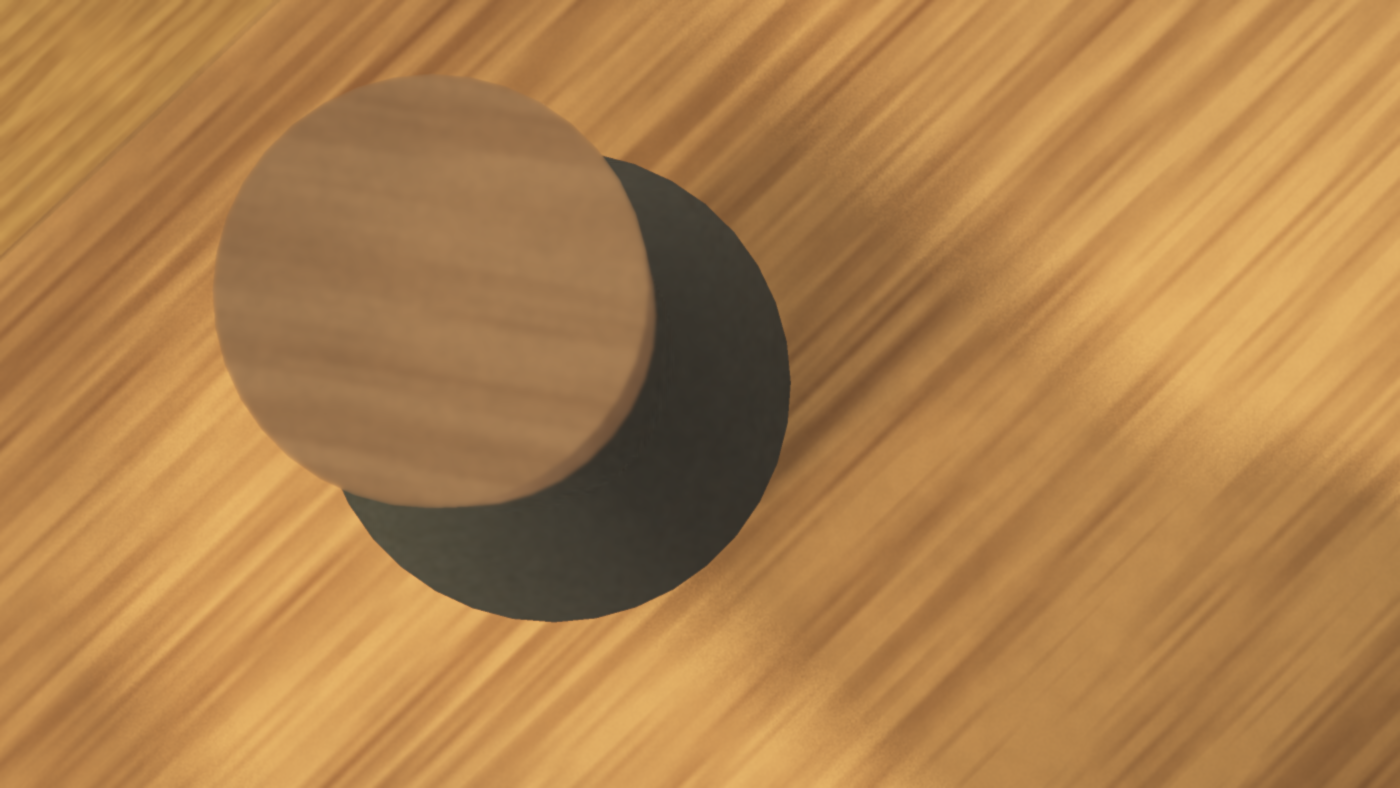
Depth difference? point (1095,392) vs. the bottle seen at (503,347).
23.1cm.
Tell me the distance between the camera and point (985,536).
34.0cm, roughly.
Between the bottle seen at (503,347) and point (1095,392), how far is it?
It comes to 25.1cm.
Quick one: depth of point (1019,696)?
Around 33.7cm.
In this image, is point (1049,376) over 60cm away from the camera? True or false?
false
Estimate the distance between the camera and point (1208,323).
34.2cm, roughly.
